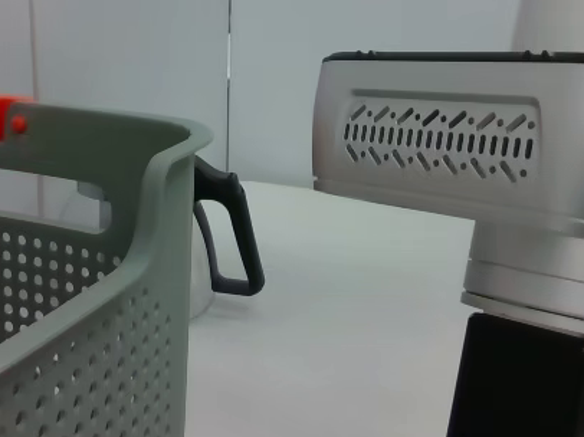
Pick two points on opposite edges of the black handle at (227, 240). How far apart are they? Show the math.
True size ≈ 10.2 cm
Endpoints: (210, 165), (241, 296)
Size in pixels = √((241 − 210)² + (296 − 165)²) = 135 px
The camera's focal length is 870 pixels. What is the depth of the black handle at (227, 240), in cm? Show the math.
Depth = focal length × true size ÷ size in pixels = 870 × 10.2 ÷ 135 = 65.7 cm
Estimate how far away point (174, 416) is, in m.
0.384
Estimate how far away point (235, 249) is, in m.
0.772
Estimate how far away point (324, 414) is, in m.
0.512
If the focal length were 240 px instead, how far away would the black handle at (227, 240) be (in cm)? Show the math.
Depth = focal length × true size ÷ size in pixels = 240 × 10.2 ÷ 135 = 18.1 cm
